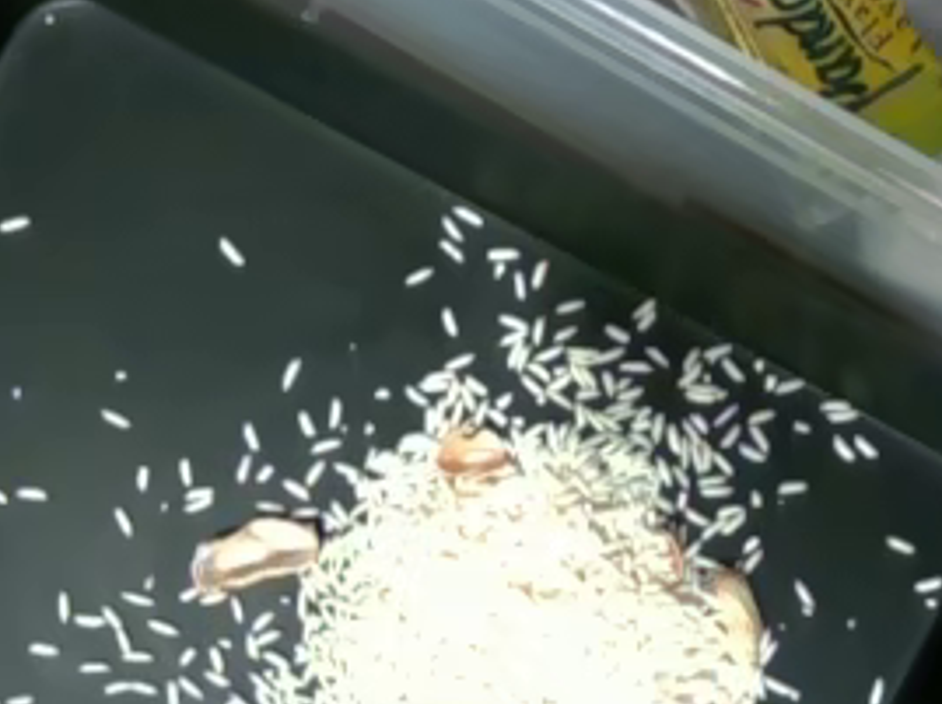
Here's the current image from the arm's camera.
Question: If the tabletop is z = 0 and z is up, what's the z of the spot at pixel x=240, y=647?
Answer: 0.000 m.

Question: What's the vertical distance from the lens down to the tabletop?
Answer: 0.256 m.

